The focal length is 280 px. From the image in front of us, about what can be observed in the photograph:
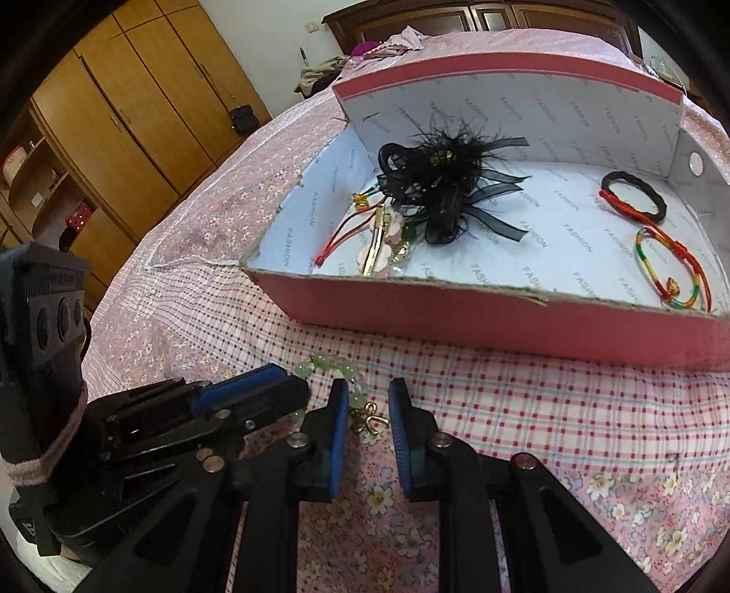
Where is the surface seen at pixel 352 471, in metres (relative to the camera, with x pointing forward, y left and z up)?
(0.098, 0.005, -0.061)

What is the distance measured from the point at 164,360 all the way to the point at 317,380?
143 mm

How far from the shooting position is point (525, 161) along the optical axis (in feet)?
0.53

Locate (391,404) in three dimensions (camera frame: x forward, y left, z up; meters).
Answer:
(0.100, -0.010, -0.033)

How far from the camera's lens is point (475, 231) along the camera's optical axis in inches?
5.44

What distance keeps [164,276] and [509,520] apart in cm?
39.1

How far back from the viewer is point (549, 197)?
132 millimetres

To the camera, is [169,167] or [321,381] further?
[169,167]

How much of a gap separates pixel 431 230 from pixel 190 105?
2.12m

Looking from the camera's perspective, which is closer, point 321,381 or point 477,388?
point 477,388

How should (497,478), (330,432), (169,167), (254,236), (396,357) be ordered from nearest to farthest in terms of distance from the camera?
(497,478)
(330,432)
(396,357)
(254,236)
(169,167)

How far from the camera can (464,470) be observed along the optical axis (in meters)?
0.06

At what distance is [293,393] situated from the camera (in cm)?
12.3

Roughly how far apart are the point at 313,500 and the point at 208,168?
2.11m

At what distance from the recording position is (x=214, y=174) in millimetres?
555

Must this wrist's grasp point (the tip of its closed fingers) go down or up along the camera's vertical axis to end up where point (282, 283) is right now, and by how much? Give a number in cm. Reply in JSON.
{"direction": "up", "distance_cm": 5.1}

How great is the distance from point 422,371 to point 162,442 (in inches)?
4.30

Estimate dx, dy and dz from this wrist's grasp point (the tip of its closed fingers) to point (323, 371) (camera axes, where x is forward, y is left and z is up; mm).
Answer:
(2, 21, 10)

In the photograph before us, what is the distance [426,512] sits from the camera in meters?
0.08

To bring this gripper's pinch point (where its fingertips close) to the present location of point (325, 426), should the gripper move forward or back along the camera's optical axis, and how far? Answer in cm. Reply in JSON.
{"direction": "back", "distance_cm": 4.2}

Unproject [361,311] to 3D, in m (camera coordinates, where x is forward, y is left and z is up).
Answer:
(0.110, 0.002, 0.002)

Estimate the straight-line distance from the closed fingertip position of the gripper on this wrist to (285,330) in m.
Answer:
0.06

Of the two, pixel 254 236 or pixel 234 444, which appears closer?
pixel 234 444

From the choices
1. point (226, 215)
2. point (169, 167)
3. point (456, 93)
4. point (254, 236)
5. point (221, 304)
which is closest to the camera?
point (456, 93)

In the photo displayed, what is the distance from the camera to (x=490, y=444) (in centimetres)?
8.5

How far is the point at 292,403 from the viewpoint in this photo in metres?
0.12

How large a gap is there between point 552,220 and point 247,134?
2.29 meters
